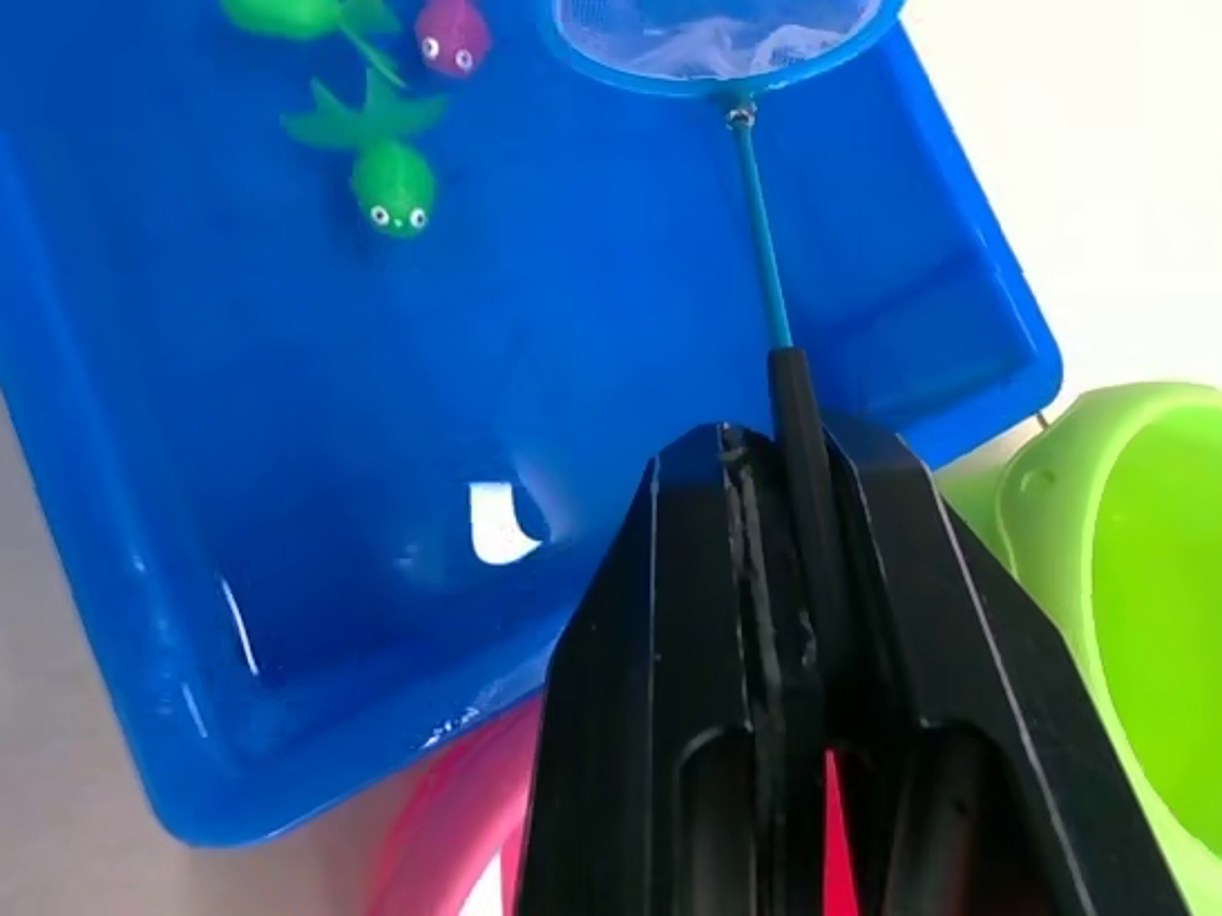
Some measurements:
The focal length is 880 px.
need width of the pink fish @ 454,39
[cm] Around 1.9 cm.
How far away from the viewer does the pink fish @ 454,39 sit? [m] Around 0.224 m.
